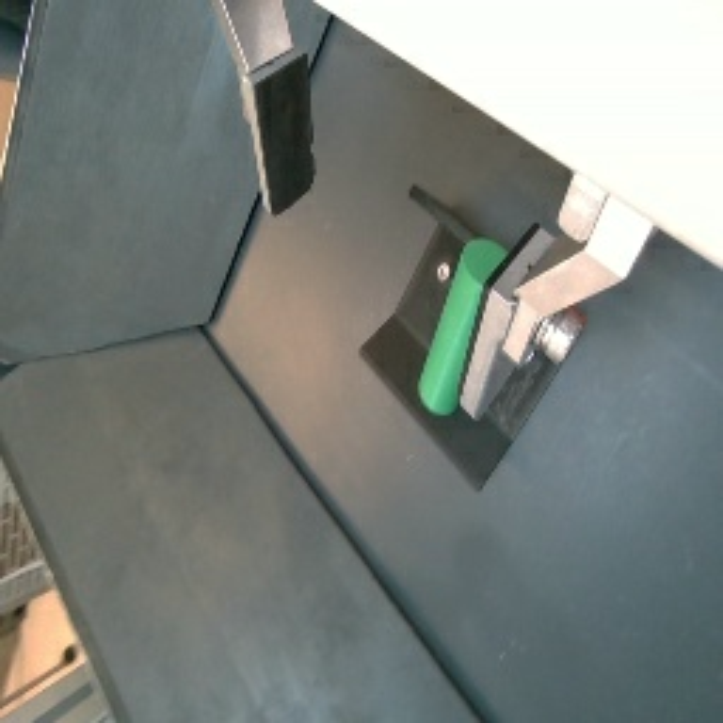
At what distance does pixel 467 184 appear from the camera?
33.5 centimetres

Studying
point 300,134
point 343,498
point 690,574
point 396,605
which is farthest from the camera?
point 343,498

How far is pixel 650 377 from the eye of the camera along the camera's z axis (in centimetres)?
28.3

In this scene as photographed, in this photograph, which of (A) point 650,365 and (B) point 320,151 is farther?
(B) point 320,151

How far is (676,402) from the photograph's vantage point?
10.89 inches

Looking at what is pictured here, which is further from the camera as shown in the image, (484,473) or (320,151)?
(320,151)

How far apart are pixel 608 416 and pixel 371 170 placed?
0.757 ft

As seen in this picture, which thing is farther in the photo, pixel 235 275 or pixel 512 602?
pixel 235 275

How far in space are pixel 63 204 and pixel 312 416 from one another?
0.914 ft

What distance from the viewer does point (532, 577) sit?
1.069ft

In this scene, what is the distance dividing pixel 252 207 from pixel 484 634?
0.357 m

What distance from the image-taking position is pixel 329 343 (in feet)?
1.327

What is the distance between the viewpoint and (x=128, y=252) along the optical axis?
436 millimetres

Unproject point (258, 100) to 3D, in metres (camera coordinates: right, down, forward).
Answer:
(-0.030, -0.061, 0.137)

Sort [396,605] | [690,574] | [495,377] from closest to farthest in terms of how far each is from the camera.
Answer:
[495,377] < [690,574] < [396,605]

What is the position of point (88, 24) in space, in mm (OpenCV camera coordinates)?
(-219, -210, 362)

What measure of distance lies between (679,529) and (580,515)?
57mm

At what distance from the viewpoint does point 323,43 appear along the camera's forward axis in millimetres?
391

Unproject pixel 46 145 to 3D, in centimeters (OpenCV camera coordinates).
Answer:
(-27.6, -14.6, 39.2)

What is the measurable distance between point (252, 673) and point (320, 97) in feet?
1.225

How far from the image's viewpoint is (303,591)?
37.7 cm

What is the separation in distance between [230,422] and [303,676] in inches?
7.38

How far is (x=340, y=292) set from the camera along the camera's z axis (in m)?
0.396
